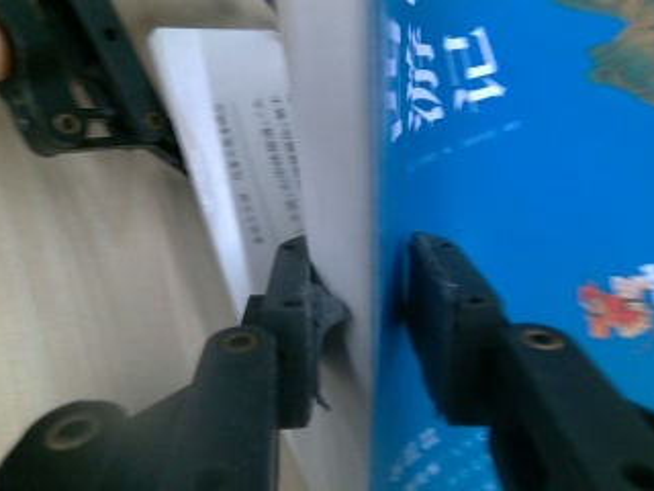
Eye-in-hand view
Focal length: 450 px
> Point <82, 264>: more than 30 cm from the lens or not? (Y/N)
N.
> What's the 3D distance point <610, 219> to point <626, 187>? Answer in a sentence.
The real-world distance between point <610, 219> and point <626, 187> is approximately 1.9 cm.
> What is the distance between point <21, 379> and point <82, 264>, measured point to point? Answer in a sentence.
A straight line from point <21, 379> to point <82, 264> would be 4.0 cm long.
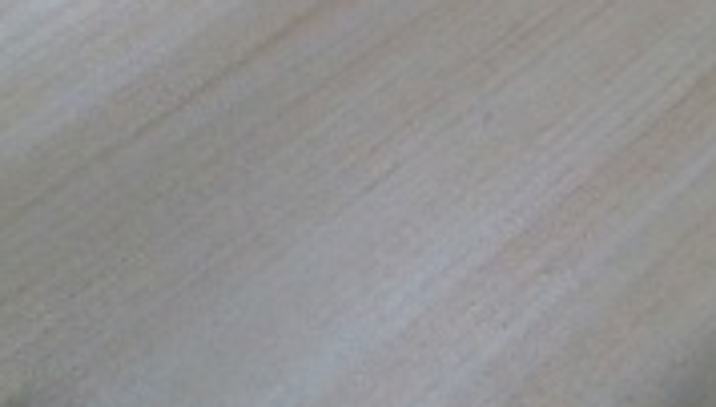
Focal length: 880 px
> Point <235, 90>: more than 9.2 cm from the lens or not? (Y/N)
Y.
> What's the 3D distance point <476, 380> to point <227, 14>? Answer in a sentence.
The real-world distance between point <476, 380> and point <227, 14> is approximately 6.9 cm.
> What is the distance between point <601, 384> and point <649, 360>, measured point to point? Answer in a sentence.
A straight line from point <601, 384> to point <649, 360> would be 0.7 cm long.
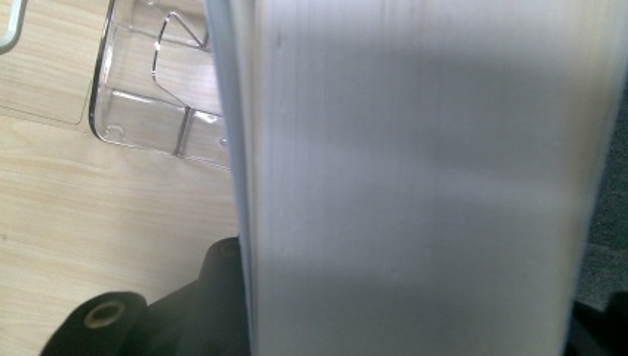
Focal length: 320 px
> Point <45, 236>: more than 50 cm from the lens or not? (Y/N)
N.
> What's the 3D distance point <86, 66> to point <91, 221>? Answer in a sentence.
The real-world distance between point <86, 66> and point <91, 221> is approximately 14.1 cm.
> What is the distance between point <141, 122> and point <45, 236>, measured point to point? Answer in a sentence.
A straight line from point <141, 122> to point <45, 236> would be 13.6 cm long.
